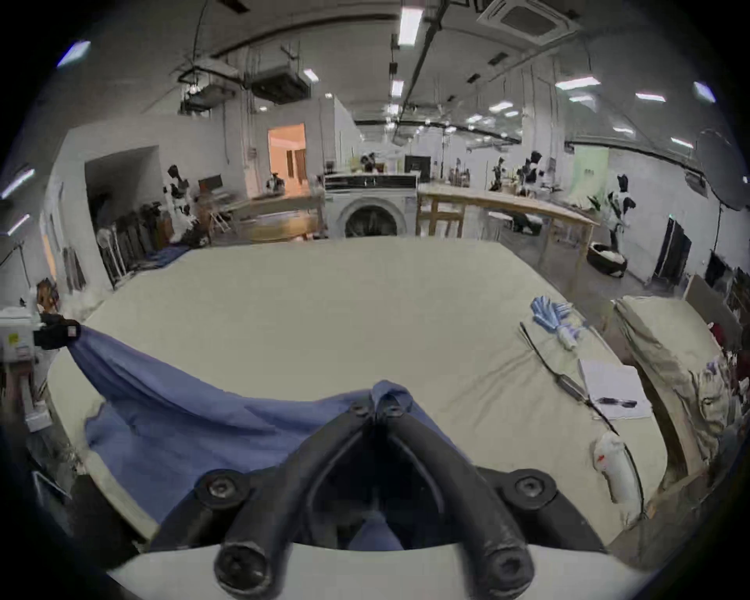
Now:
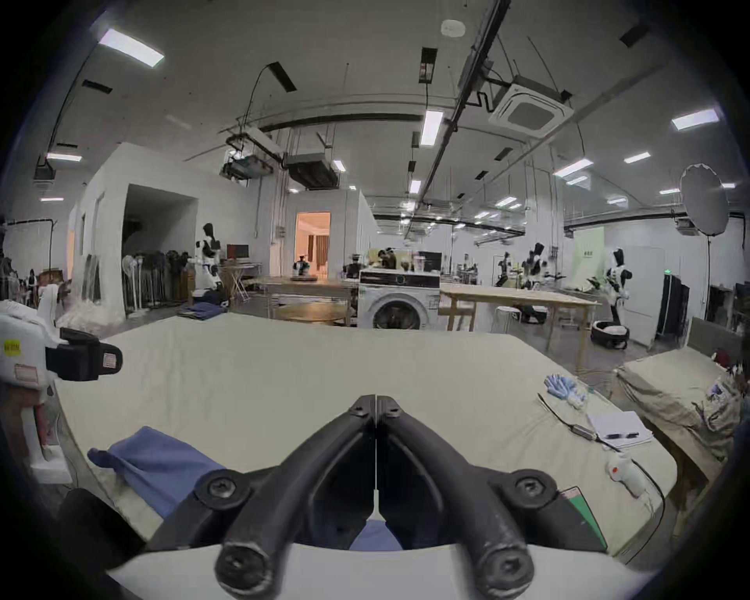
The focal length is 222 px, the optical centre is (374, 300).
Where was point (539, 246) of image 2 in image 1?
[536, 155]
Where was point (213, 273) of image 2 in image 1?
[187, 213]
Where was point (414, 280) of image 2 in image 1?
[386, 181]
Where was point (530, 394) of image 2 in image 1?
[512, 322]
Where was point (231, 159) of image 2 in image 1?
[188, 95]
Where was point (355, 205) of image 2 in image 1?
[330, 114]
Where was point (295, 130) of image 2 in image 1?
[253, 47]
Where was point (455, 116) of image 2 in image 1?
[438, 14]
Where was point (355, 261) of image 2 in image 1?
[328, 169]
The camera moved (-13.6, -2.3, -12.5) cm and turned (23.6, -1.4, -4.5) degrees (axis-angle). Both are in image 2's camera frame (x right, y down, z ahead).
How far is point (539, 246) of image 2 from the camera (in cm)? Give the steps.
Match in image 1: (536, 155)
Lens distortion: too large to triangulate
Depth ≈ 342.4 cm
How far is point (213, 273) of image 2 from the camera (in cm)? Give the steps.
Match in image 1: (187, 213)
Lens distortion: too large to triangulate
Depth ≈ 328.1 cm
